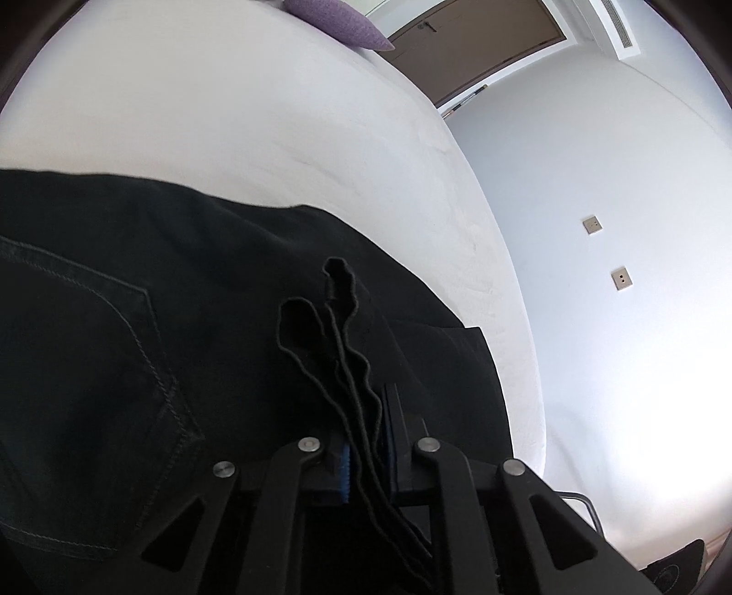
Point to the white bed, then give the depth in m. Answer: (x=229, y=115), 0.17m
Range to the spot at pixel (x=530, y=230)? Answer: ~1.31m
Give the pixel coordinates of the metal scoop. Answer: I can't find the metal scoop in this picture.
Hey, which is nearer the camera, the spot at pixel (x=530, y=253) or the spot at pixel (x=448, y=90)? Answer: the spot at pixel (x=530, y=253)
